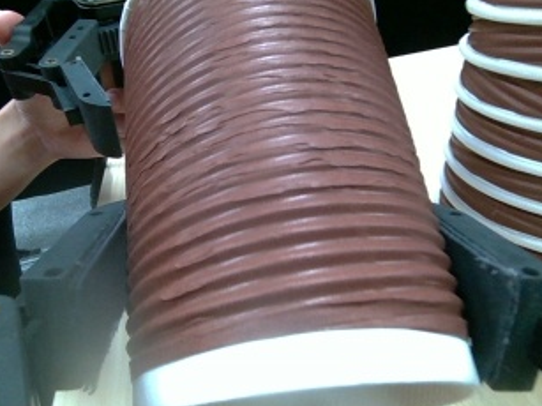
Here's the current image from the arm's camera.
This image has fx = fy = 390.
How far does the spot at pixel (92, 57) lie from the point of view of this shot, in centimeters?
=> 17.7 cm
How far does the ribbed wall seen at (279, 193) lie from the point of view of this shot, in centimeters?
=> 5.7 cm
Please give distance of the ribbed wall seen at (279, 193) from the spot at pixel (158, 209). Answer in centimeters.
=> 2.1 cm
